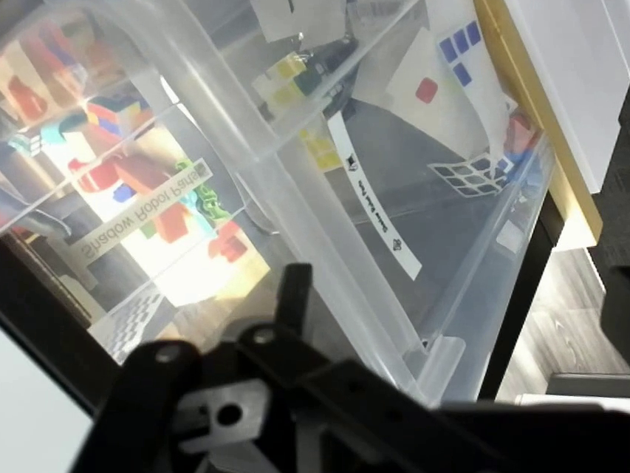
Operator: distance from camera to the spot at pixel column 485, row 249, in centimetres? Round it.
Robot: Around 31 centimetres.
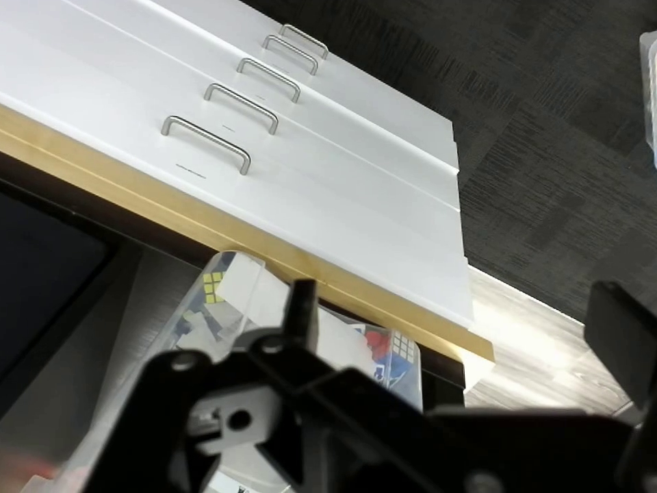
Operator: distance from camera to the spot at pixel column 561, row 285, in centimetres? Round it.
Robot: Around 157 centimetres.
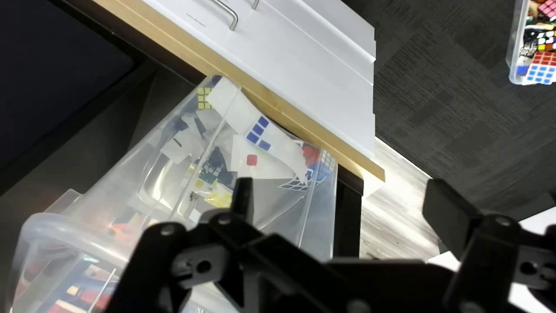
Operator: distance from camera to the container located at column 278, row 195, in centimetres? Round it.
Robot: Around 40 centimetres.
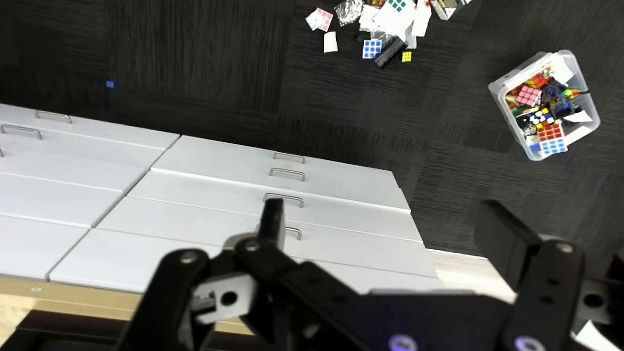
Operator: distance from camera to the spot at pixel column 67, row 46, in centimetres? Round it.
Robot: Around 127 centimetres.
